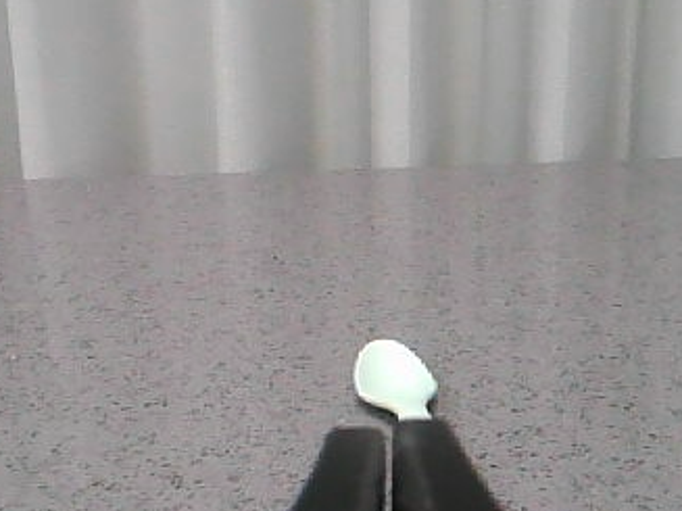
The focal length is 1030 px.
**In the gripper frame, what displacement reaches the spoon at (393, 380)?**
right by 0.008 metres, down by 0.137 metres, forward by 0.263 metres

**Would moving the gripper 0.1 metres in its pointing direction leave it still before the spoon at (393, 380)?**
yes

